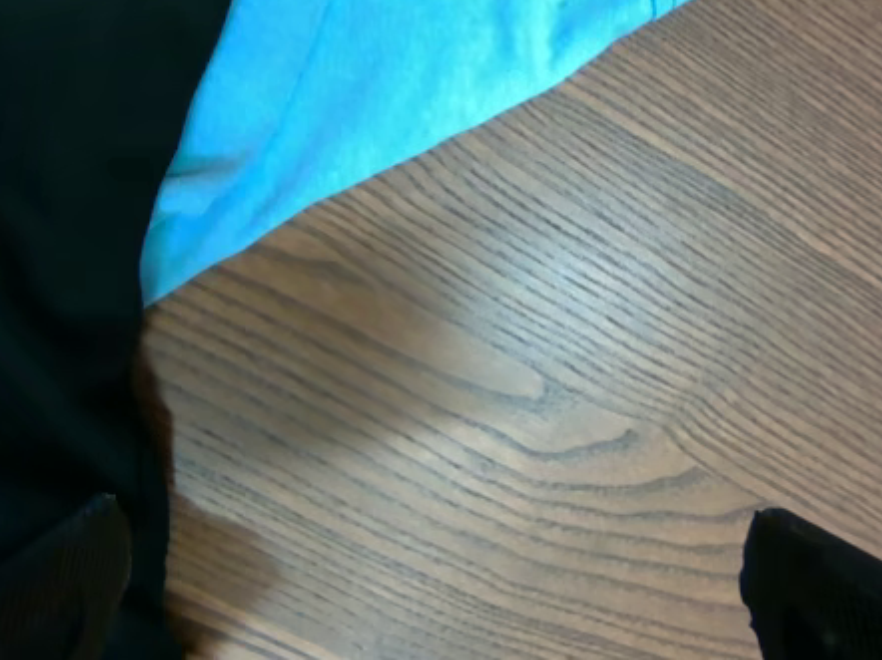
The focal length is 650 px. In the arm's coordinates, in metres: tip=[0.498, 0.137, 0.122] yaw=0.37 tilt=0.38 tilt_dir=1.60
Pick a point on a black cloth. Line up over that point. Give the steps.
Black cloth: at (4, 58)
Going straight down, the gripper lands at: (387, 364)
Gap right in the picture ~ -0.110 m
Gap up in the picture ~ 0.093 m
Picture right, in the arm's axes = (cos(yaw), sin(yaw)) = (cos(0.37), sin(0.37)) = (0.932, 0.362)
Picture up, in the arm's axes = (-sin(yaw), cos(yaw)) = (-0.362, 0.932)
Move = gap right * picture right + gap up * picture up = -0.110 * (0.932, 0.362) + 0.093 * (-0.362, 0.932) = (-0.136, 0.047) m
Target = tip + move = (0.498, 0.137) + (-0.136, 0.047) = (0.362, 0.184) m
Distance to move = sqrt((-0.136)**2 + 0.047**2) = 0.144 m
Lined up before the move (within 0.02 m)? 0.144 >= 0.02, so no
